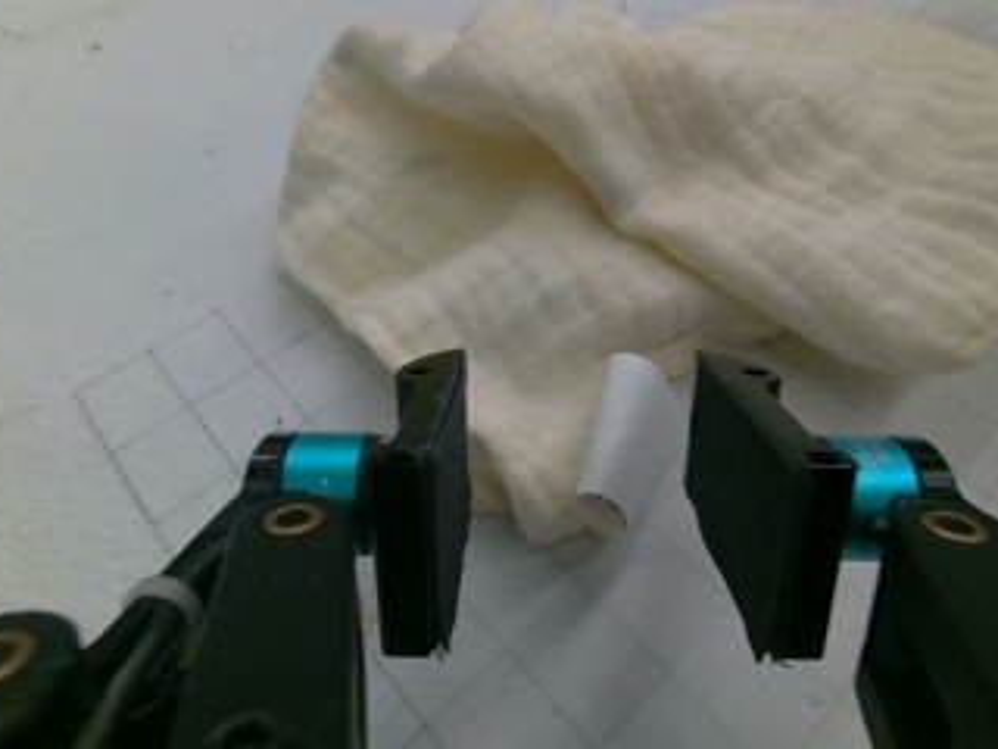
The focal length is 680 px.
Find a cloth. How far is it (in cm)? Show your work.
Location: (584, 188)
Edge pixels: (351, 328), (997, 53)
Size in pixels = √((997 − 351)² + (328 − 53)²) = 702 px
Physical size ≈ 17.2 cm
Distance = focal length × physical size ÷ size in pixels = 680 × 17.2 ÷ 702 = 16.7 cm
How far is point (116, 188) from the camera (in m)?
0.220
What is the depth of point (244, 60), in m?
0.268
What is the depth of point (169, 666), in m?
0.061
